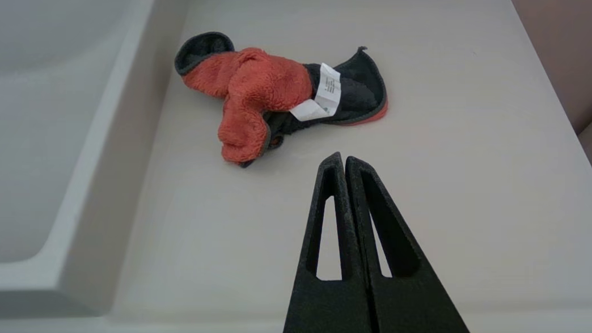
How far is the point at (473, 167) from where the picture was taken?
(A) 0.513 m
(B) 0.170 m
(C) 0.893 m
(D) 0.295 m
(D) 0.295 m
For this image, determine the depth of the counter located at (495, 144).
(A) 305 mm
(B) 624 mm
(A) 305 mm
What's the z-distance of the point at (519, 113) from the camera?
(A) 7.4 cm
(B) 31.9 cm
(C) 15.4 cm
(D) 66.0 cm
(B) 31.9 cm
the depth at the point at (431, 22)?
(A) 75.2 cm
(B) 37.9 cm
(B) 37.9 cm
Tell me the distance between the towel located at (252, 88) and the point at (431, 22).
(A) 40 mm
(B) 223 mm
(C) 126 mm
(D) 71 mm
(B) 223 mm
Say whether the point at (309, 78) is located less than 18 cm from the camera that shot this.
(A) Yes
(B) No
(B) No
